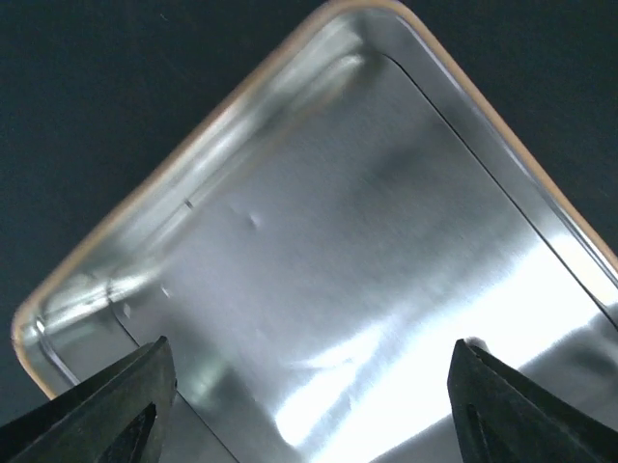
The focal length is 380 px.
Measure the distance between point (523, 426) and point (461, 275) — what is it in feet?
0.357

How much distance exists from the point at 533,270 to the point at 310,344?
0.105 meters

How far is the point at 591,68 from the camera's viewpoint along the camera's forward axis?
5.72 inches

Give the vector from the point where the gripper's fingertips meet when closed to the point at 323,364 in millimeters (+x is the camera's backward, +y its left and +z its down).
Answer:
(-89, -6, 30)

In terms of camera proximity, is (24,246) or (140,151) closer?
(140,151)

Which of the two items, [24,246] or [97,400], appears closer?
[97,400]

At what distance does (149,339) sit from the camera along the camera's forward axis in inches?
7.76

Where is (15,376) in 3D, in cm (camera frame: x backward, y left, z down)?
(-22.1, 17.4, 8.4)

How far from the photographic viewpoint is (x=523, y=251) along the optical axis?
0.525 ft

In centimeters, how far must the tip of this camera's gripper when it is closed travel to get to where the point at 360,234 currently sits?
8.6

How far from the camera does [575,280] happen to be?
6.22 inches

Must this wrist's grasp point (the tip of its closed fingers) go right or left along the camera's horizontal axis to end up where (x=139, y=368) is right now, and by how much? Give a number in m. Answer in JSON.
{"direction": "left", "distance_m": 0.036}

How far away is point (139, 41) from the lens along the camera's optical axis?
0.578 ft

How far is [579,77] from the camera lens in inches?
5.77

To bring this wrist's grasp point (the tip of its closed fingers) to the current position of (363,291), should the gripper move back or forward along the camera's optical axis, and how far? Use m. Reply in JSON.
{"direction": "forward", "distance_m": 0.080}

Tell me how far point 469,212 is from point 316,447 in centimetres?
13.8

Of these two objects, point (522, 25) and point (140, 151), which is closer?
point (522, 25)

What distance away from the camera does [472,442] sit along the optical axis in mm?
81

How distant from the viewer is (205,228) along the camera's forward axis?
0.602 ft

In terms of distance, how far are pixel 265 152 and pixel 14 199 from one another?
0.143m

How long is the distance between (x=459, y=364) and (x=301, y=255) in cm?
9.9

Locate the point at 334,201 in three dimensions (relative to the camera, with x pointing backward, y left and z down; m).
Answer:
(-0.171, -0.011, -0.015)

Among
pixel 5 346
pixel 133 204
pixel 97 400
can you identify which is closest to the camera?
pixel 97 400

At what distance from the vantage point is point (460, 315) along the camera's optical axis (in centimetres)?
16.9

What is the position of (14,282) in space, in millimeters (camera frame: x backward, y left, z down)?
(-211, 167, 27)

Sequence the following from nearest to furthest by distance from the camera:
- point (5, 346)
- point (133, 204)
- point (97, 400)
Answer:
point (97, 400), point (133, 204), point (5, 346)

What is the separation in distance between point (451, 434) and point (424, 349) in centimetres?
4.4
